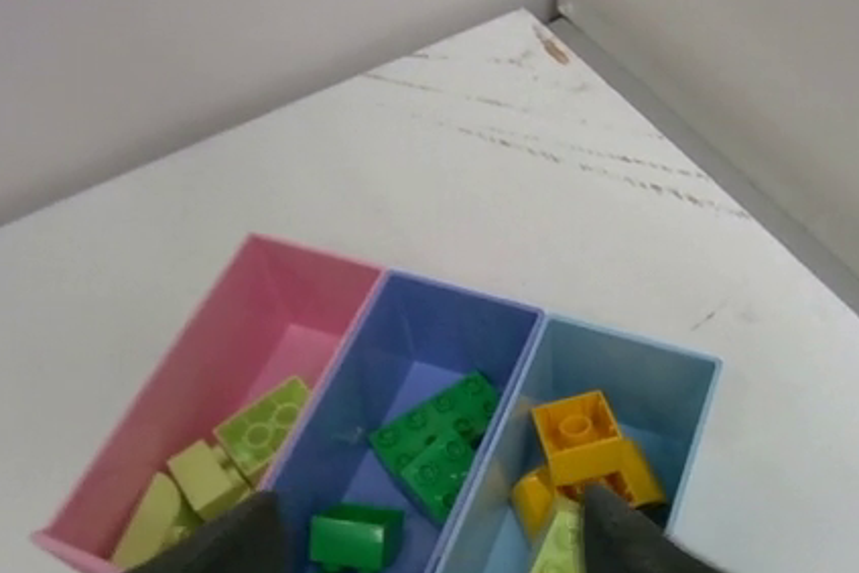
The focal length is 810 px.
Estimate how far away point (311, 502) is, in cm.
34.3
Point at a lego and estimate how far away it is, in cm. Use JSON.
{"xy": [354, 537], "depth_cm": 33.0}
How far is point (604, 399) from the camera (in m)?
0.346
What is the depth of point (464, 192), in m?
0.480
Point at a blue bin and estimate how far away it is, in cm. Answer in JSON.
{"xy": [425, 334], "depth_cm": 38.7}
